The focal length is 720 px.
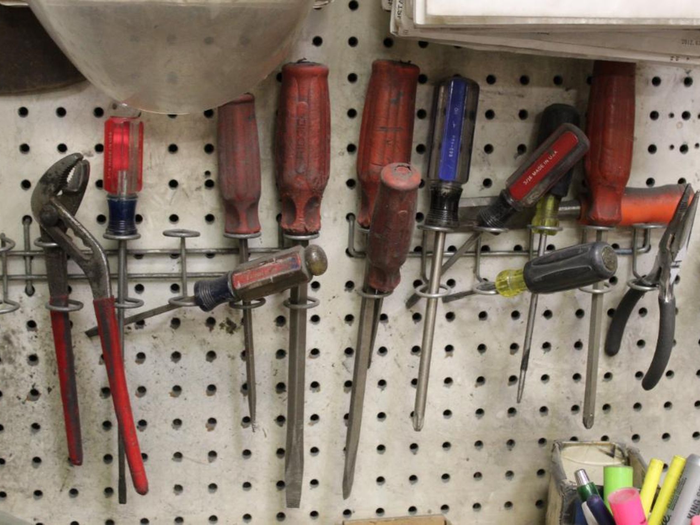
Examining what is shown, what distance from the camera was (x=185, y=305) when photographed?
703 millimetres

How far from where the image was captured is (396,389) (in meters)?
0.84

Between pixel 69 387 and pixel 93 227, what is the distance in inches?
6.5

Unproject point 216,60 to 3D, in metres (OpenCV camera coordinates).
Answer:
(-0.10, -0.15, 0.52)

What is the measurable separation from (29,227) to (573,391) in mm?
644

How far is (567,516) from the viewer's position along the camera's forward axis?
30.7 inches

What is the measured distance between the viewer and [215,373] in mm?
802

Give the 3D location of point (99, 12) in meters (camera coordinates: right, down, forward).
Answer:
(-0.17, -0.17, 0.48)

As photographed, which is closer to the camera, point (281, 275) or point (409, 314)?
point (281, 275)

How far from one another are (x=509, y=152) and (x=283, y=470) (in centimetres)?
45

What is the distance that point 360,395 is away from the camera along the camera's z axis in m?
0.77

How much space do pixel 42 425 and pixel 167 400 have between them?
14 cm

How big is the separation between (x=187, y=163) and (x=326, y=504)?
1.42 feet

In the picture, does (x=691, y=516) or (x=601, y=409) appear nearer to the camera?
(x=691, y=516)

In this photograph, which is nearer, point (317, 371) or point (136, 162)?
point (136, 162)

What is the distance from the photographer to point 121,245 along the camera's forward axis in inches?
28.4

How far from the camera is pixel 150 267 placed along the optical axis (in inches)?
30.0

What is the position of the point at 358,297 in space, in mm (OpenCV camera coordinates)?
(9, 40, 804)

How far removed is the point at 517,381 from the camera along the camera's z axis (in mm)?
861

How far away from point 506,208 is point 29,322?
20.3 inches

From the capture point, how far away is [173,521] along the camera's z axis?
0.84 metres
